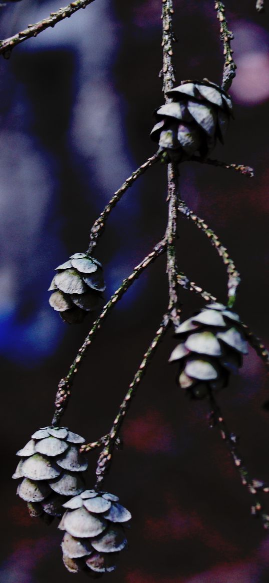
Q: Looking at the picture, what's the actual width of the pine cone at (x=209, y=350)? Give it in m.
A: Edge to edge, the pine cone at (x=209, y=350) spans 0.017 metres.
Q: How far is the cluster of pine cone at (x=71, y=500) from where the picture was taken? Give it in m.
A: The camera sees the cluster of pine cone at (x=71, y=500) at a depth of 0.166 metres.
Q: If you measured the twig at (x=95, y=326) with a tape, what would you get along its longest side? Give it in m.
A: The longest visible dimension of the twig at (x=95, y=326) is 0.046 metres.
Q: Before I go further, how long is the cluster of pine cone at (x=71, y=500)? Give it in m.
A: The true length of the cluster of pine cone at (x=71, y=500), not its pixel size, is 0.033 metres.
